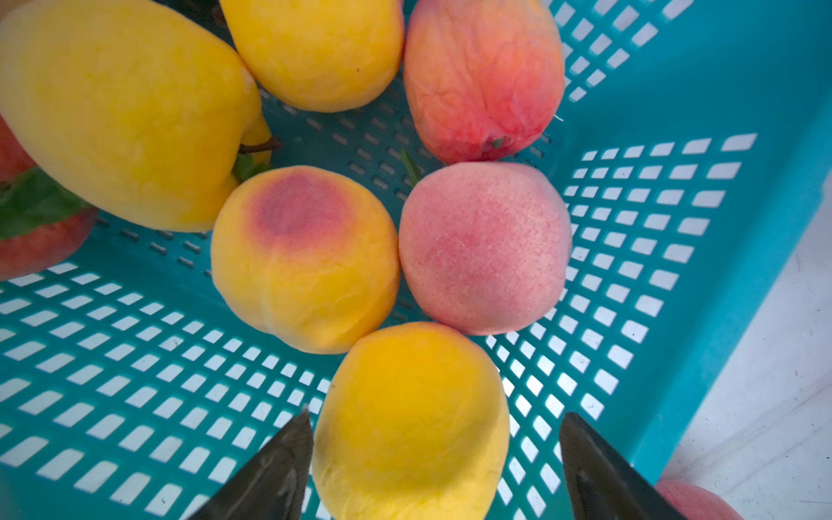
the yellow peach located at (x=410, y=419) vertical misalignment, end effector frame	up: 0.4 centimeters
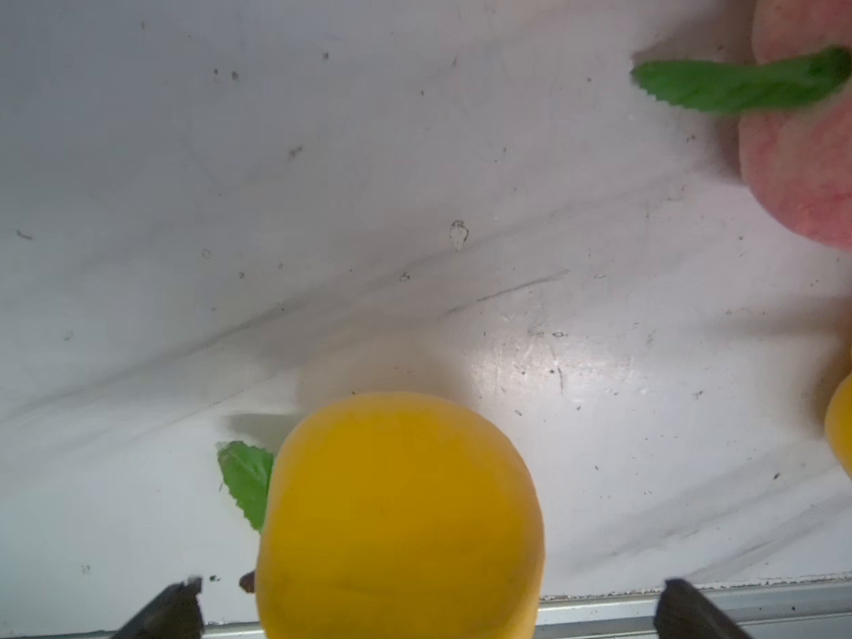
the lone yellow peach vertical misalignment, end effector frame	up: 1.0 centimeters
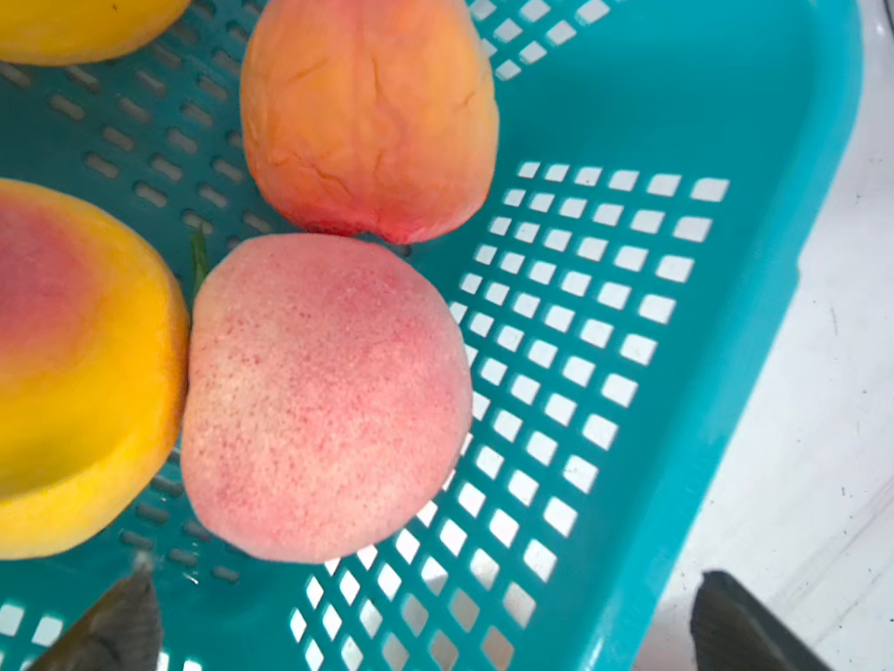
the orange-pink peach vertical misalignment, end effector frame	up: 6.1 centimeters
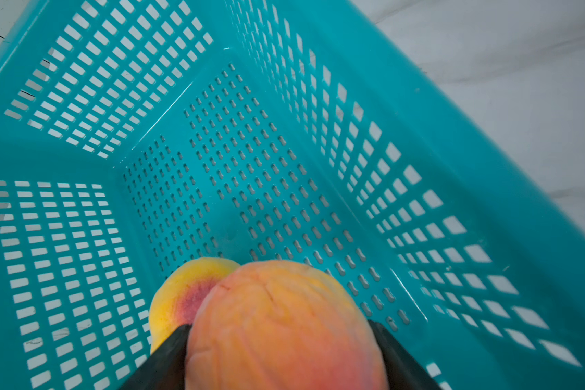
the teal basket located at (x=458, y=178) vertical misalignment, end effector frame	up: 6.4 centimeters
